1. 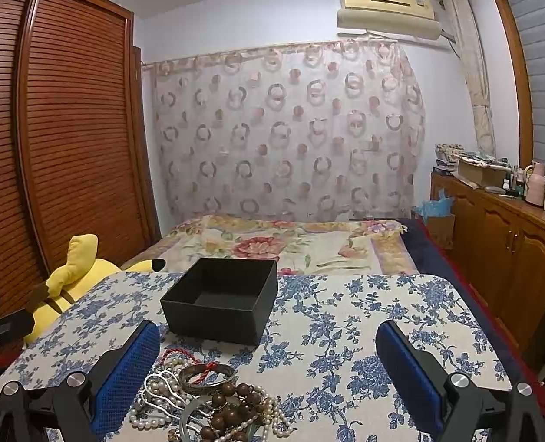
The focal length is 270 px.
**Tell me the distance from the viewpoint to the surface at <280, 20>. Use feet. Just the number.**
6.0

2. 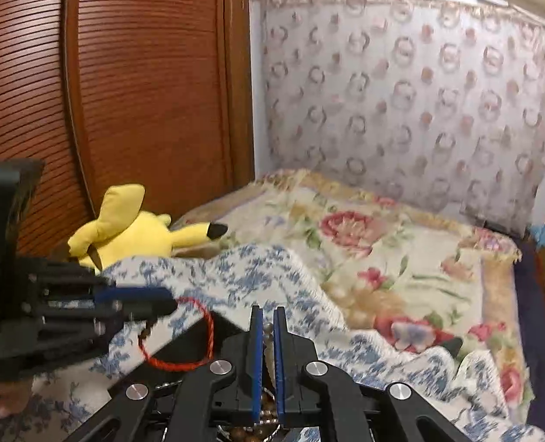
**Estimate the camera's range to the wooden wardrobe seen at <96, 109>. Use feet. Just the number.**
2.2

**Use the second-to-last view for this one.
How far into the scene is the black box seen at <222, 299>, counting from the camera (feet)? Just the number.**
1.3

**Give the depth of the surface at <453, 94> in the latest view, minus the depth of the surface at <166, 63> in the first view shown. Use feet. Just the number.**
-2.3

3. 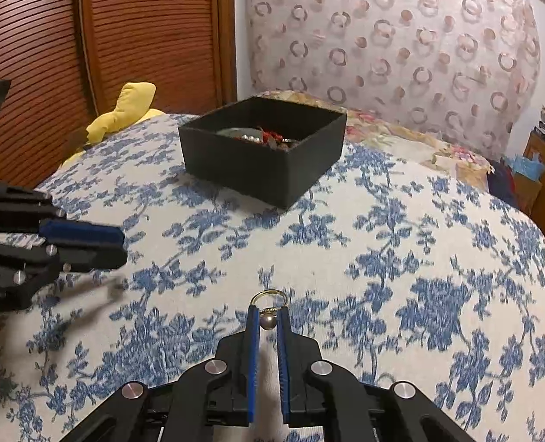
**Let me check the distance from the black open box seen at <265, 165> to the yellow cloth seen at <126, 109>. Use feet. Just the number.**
2.0

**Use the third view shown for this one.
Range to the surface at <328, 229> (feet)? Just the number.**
0.7

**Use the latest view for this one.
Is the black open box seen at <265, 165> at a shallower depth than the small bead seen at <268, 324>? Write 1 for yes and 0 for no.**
0

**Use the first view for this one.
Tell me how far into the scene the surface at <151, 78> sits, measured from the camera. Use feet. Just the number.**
6.8

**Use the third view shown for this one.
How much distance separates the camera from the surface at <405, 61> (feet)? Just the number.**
5.0

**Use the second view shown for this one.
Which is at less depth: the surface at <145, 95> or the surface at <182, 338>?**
surface at <182, 338>

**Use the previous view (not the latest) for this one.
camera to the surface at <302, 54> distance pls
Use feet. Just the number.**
5.8

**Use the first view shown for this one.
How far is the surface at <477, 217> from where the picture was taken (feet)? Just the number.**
4.4

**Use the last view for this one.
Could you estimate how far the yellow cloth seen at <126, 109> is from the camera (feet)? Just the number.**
2.0

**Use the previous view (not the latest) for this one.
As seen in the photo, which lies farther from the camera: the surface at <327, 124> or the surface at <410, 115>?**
surface at <327, 124>

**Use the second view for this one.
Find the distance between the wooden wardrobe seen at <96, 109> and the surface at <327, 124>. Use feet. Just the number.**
5.3

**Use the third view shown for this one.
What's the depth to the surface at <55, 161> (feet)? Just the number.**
2.2

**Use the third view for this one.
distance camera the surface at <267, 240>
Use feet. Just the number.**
0.7

